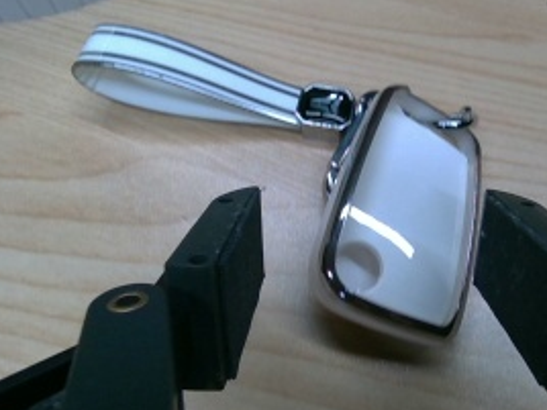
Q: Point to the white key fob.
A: x=403, y=231
